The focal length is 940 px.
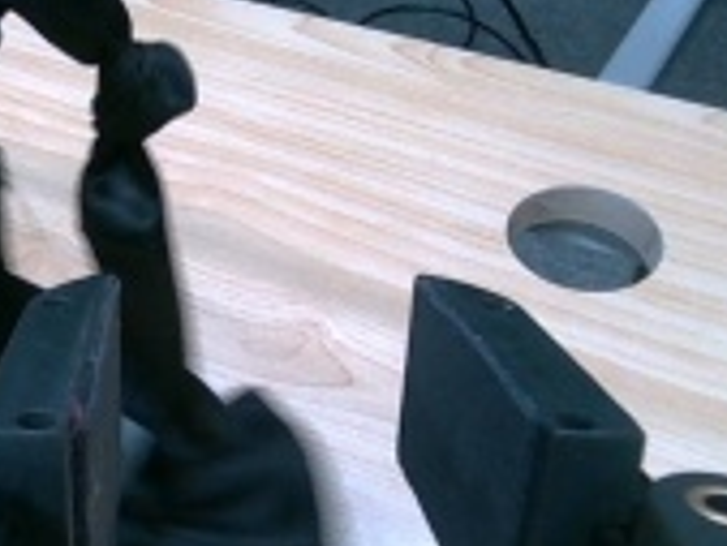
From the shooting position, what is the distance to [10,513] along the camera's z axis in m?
0.069

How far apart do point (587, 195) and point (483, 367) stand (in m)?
0.276

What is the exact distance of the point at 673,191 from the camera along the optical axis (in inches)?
13.90

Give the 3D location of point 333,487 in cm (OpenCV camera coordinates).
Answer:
(-0.9, 6.1, 26.6)

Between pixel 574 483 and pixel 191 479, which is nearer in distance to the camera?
pixel 574 483

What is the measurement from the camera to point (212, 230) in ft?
1.097

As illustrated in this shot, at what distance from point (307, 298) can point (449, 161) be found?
0.280 ft

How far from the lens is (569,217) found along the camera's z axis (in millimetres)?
358

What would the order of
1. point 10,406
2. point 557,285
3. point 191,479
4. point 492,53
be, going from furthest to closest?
point 492,53 → point 557,285 → point 191,479 → point 10,406

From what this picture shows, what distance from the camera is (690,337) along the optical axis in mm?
309

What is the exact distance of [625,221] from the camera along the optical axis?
13.80 inches

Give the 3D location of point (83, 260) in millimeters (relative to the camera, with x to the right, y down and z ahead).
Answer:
(-100, -5, 323)

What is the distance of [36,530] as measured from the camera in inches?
2.74

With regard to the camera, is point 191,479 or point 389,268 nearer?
point 191,479

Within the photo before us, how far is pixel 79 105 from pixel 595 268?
21.3 centimetres

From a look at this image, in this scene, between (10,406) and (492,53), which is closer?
(10,406)

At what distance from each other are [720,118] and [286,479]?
0.857 ft

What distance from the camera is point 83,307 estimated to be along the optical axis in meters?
0.093

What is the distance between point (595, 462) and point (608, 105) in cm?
32.6

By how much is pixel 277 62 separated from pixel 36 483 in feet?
1.148

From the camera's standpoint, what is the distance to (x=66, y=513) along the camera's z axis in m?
0.070

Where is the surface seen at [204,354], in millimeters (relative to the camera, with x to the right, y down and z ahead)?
(-52, 26, 297)

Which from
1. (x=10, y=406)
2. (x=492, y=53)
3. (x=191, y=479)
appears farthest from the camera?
(x=492, y=53)
